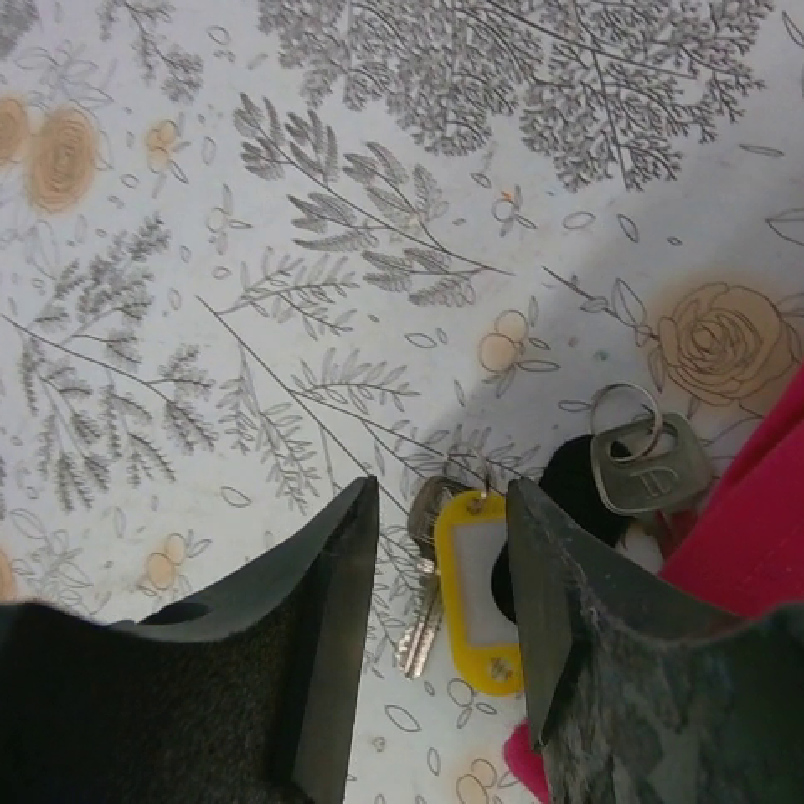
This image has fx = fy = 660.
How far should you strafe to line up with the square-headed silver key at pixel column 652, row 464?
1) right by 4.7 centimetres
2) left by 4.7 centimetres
1
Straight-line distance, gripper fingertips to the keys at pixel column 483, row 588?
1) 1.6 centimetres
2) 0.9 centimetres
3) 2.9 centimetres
3
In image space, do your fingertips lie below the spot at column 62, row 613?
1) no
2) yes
1
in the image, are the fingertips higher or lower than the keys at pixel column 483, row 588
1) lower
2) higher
2
